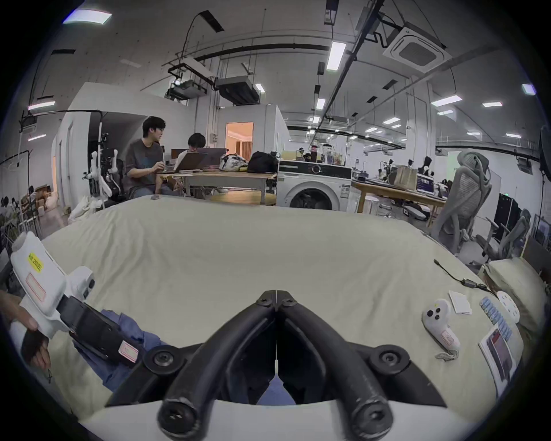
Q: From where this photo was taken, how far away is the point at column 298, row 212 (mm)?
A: Around 893 mm.
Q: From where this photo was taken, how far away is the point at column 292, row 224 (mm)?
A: Around 694 mm.
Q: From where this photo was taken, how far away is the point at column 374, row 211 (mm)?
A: Around 2282 mm.
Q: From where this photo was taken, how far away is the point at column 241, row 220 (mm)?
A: Around 693 mm.
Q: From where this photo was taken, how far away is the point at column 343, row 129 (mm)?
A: Around 6780 mm.
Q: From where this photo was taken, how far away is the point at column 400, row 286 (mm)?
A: Around 311 mm.
